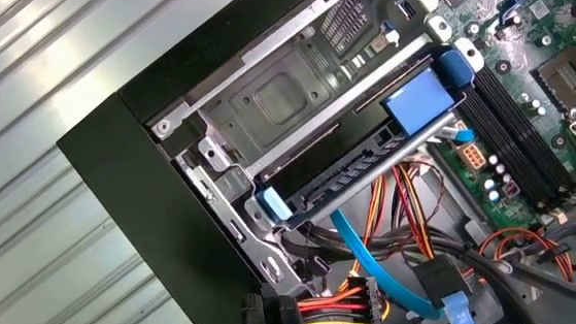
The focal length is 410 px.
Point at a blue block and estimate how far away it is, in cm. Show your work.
Position in the image: (421, 100)
Edges: (396, 119), (443, 85)
Size in pixels = sqrt((443 - 396)^2 + (119 - 85)^2) = 58 px
Actual size: about 2.7 cm
Depth = focal length * actual size / size in pixels = 410 * 2.7 / 58 = 19.1 cm
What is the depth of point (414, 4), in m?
0.193
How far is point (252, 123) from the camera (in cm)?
34.8
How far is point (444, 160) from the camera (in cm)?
33.7
